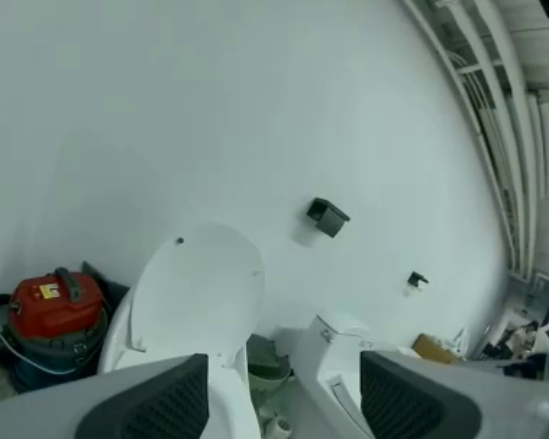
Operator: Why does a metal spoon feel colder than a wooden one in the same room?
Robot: Metal conducts heat away from your hand faster than wood does, so it feels colder even at the same temperature.
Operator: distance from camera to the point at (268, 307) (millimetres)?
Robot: Roughly 1113 mm.
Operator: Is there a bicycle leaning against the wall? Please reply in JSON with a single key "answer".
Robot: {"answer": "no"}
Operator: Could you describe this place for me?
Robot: This looks like a bathroom area with a large pale wall, seen through a wide-angle lens with two dark gripper pads at the bottom. White toilet fixtures stand along the wall, one with its lid up, and two small black fittings are mounted above. Pipes run overhead at the upper right, and assorted clutter lies at the far right.
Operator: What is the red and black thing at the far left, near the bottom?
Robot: It looks like a canister vacuum cleaner with a red top and a black handle.
